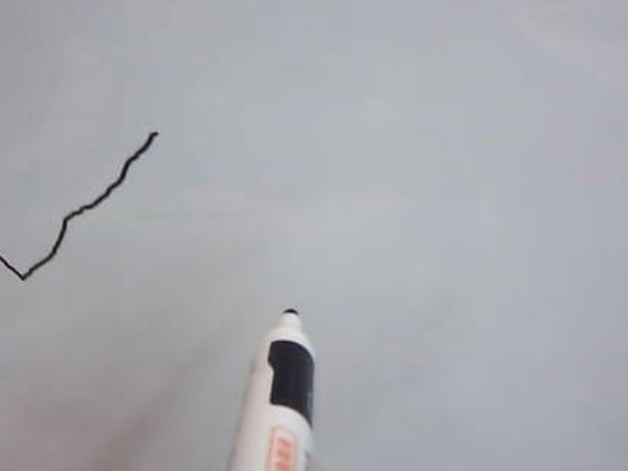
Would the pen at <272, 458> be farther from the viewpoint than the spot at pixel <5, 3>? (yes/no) No.
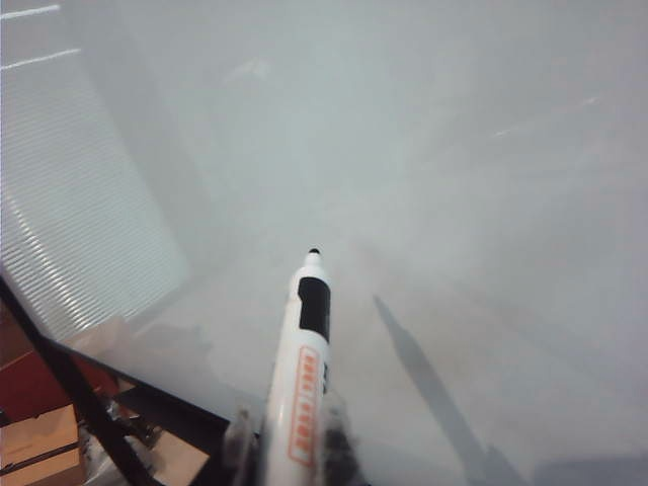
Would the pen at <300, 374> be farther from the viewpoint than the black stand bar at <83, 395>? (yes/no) No.
